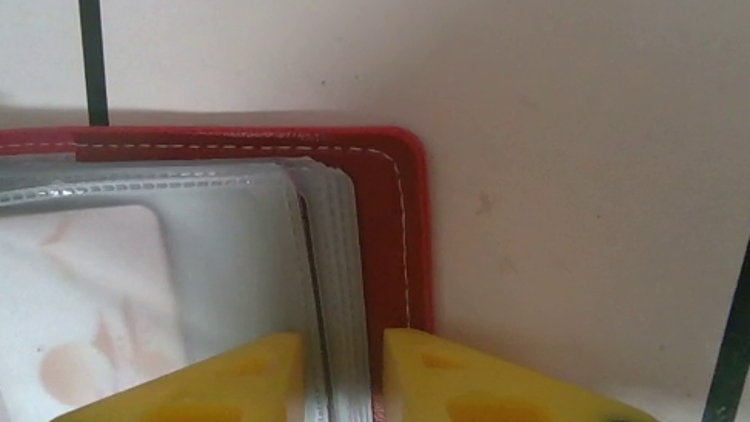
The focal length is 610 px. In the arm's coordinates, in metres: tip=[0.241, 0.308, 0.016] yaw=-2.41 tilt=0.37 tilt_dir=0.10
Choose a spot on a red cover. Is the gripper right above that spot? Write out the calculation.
Red cover: pixel (384, 160)
Going straight down, the gripper lands at: (345, 362)
Error right in the picture ≈ 0.005 m
Error up in the picture ≈ 0.032 m
Picture right, in the arm's axes = (cos(yaw), sin(yaw)) = (cos(-2.41), sin(-2.41)) = (-0.744, -0.668)
Picture up, in the arm's axes = (-sin(yaw), cos(yaw)) = (0.668, -0.744)
Move = error right × picture right + error up × picture up = 0.005 × (-0.744, -0.668) + 0.032 × (0.668, -0.744) = (0.018, -0.027) m
Target = tip + move = (0.241, 0.308) + (0.018, -0.027) = (0.259, 0.281) m
Length of the move = √(0.018² + (-0.027)²) = 0.032 m
Lined up (within 0.02 m)? 0.032 ≥ 0.02, so no
